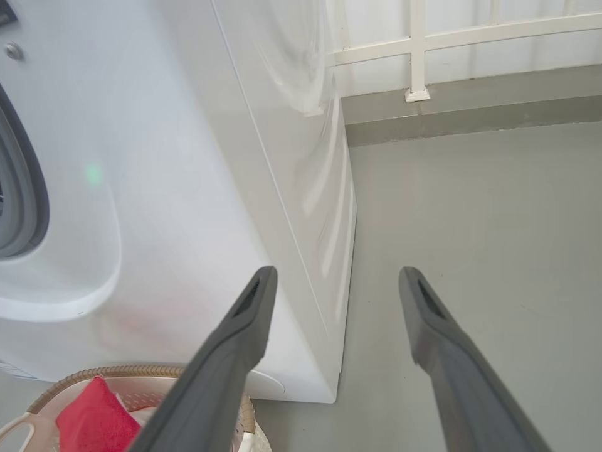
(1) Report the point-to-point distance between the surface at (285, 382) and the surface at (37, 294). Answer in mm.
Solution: 287 mm
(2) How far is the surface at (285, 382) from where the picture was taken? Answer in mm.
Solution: 349 mm
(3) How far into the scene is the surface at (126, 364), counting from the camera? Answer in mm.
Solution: 390 mm
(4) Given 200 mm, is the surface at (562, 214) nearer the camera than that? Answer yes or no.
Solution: no
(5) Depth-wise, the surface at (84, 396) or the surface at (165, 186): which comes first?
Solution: the surface at (165, 186)
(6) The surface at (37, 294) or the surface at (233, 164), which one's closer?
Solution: the surface at (233, 164)
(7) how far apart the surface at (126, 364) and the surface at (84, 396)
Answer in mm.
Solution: 53 mm
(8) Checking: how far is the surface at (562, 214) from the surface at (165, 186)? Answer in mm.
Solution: 672 mm
